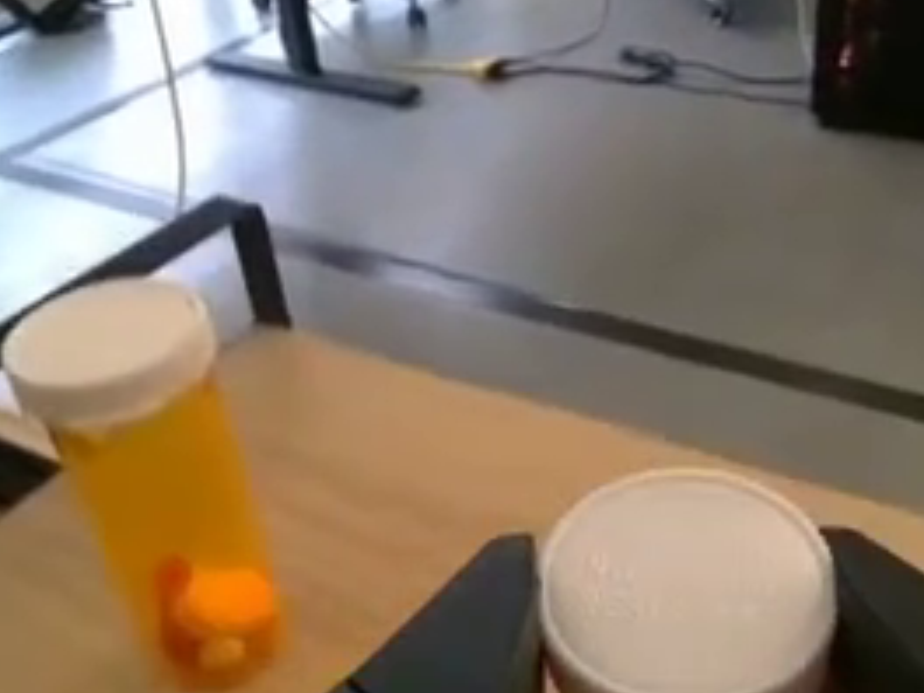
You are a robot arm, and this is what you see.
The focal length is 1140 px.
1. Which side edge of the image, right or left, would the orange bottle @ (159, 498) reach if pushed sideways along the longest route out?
right
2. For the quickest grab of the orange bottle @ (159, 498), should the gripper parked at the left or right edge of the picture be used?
left
